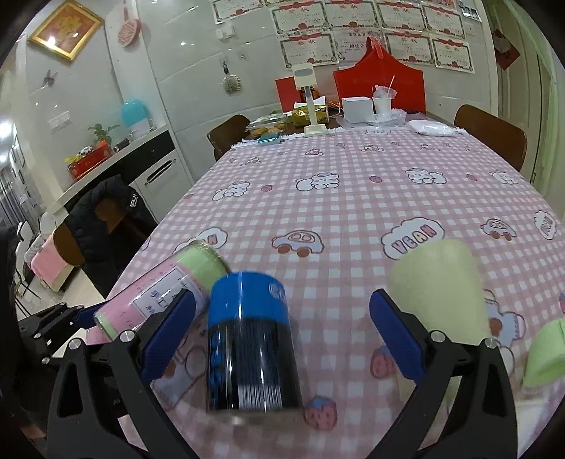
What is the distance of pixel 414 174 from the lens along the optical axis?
340mm

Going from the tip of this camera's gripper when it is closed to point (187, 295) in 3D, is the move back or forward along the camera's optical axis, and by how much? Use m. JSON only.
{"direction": "back", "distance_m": 0.024}

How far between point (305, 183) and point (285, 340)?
1.011ft

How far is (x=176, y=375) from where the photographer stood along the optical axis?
0.533ft

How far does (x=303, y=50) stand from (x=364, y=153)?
0.829 meters

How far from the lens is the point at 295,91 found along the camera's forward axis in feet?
2.825

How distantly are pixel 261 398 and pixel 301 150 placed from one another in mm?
539

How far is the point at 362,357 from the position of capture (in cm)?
14.9

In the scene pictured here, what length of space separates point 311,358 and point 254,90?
1.236 m

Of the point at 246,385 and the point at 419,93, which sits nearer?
the point at 246,385

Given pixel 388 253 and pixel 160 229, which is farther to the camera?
pixel 160 229

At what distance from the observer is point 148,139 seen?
1.064 m

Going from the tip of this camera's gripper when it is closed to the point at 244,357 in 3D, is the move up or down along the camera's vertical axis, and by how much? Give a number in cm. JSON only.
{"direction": "down", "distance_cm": 3.9}

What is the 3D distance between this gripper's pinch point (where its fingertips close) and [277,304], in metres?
0.028

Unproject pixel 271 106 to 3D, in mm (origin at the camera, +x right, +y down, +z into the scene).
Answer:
(-53, -683, 1062)

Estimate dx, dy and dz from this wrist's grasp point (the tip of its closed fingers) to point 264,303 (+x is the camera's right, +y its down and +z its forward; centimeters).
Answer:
(-1.3, 1.4, 1.7)

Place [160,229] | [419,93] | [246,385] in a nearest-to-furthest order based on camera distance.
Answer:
[246,385] → [160,229] → [419,93]

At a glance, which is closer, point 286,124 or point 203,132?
point 286,124

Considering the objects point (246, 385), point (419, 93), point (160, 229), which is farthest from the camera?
point (419, 93)

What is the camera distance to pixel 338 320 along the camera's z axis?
0.599 feet

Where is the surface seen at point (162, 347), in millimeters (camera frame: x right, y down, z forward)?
(-52, 51, 75)

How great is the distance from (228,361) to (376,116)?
75.7cm

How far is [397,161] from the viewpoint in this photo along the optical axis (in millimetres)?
392

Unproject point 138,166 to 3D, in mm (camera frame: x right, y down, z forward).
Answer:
(-814, -367, 1021)

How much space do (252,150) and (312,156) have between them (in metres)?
0.218

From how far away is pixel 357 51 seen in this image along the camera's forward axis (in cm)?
76.8

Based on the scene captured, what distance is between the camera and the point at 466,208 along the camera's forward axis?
0.242 m
